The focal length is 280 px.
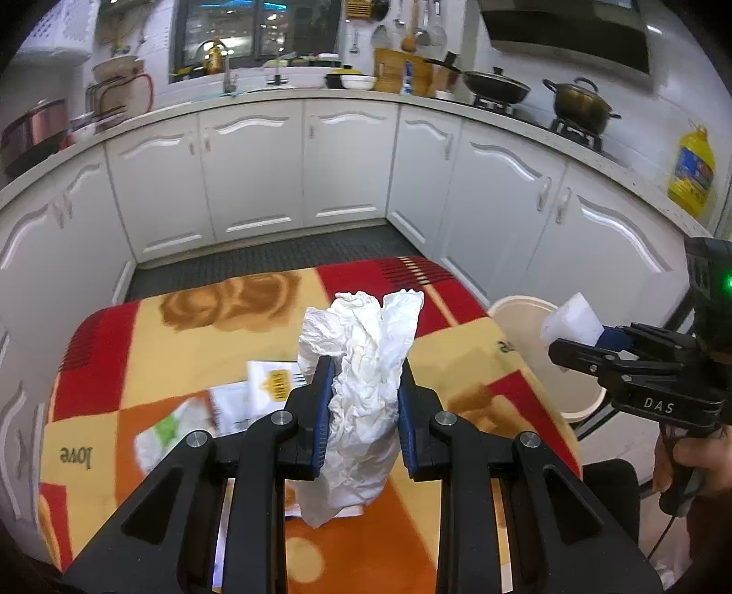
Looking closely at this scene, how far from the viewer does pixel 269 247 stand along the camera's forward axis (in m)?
1.33

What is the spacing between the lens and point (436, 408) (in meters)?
0.09

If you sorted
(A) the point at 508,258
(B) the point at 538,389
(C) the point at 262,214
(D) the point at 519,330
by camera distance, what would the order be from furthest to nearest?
1. (C) the point at 262,214
2. (A) the point at 508,258
3. (D) the point at 519,330
4. (B) the point at 538,389

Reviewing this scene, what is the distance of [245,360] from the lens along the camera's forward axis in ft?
0.85

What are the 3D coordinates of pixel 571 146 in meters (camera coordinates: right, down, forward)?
(0.521, -0.378, 0.478)

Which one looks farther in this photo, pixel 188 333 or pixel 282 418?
pixel 188 333

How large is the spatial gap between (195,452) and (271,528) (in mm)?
31

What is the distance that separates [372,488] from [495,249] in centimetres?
92.8

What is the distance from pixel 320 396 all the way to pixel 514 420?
230mm

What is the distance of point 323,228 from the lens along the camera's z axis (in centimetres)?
145.3

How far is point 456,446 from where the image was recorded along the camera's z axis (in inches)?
2.53

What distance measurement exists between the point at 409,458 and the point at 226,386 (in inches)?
7.06

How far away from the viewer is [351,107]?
1060 millimetres

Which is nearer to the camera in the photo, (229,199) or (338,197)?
(229,199)

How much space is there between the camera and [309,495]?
94 millimetres

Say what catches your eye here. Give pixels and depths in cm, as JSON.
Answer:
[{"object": "crumpled white tissue", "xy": [361, 360], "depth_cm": 11.8}, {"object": "table", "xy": [182, 329], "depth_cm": 27.9}]

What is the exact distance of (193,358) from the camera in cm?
25.3

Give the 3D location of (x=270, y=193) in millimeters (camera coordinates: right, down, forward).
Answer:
(-426, -489, 1202)
